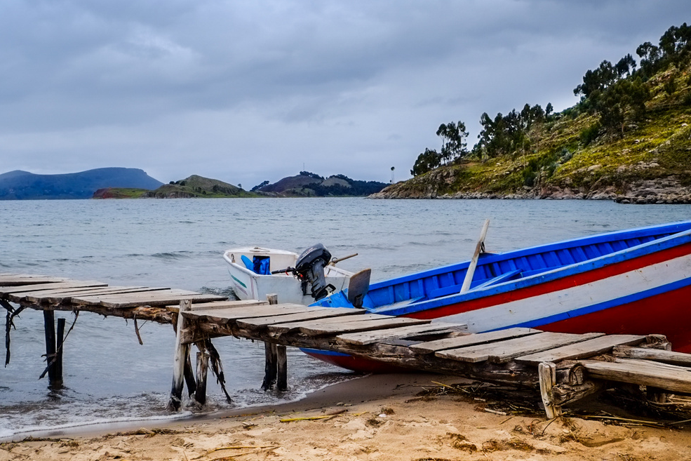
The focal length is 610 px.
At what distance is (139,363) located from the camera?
12.2 meters

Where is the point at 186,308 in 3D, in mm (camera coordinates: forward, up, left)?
(8975, -1163, 2387)

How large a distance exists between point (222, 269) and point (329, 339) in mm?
21383

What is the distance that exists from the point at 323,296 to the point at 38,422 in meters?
6.36

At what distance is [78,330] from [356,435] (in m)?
10.7

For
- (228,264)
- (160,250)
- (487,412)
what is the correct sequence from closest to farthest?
(487,412), (228,264), (160,250)

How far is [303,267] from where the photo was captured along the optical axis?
522 inches

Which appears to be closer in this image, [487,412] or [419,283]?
[487,412]

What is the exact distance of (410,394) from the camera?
8.85m

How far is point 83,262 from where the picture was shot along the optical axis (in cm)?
3062

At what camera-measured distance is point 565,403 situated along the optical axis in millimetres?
6566

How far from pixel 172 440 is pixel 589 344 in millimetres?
4810

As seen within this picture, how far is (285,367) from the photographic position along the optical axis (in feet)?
34.3

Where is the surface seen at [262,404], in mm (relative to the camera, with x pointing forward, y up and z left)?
(9491, -2652, 1308)

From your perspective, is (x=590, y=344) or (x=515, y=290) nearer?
(x=590, y=344)

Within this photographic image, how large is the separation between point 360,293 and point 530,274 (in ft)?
9.30

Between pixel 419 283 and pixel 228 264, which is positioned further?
pixel 228 264

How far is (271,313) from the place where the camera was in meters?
9.01

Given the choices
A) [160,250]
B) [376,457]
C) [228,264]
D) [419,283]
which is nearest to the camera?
[376,457]

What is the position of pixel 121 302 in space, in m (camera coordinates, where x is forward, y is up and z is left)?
(9.22, -1.12, 3.49)

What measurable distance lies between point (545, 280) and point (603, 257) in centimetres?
89

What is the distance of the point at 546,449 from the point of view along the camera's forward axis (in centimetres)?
582

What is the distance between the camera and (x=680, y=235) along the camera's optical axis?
9.44 meters
